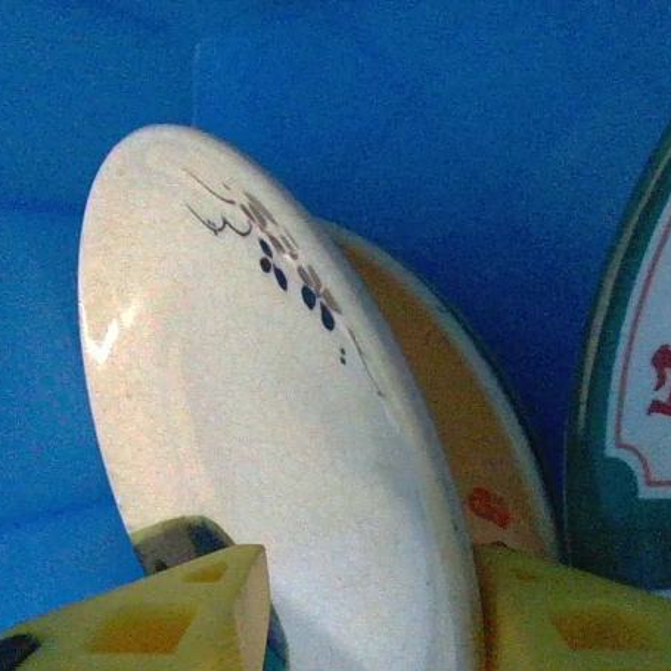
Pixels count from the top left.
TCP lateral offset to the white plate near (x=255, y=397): left by 2.8 centimeters
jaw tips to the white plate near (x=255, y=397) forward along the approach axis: 6.1 centimeters
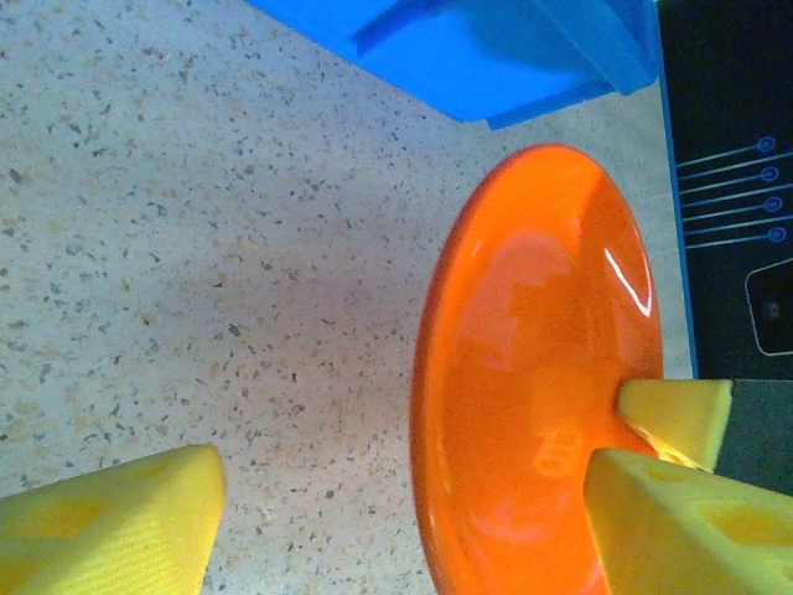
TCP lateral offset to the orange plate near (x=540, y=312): right by 4.7 centimeters
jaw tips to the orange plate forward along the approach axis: 7.8 centimeters
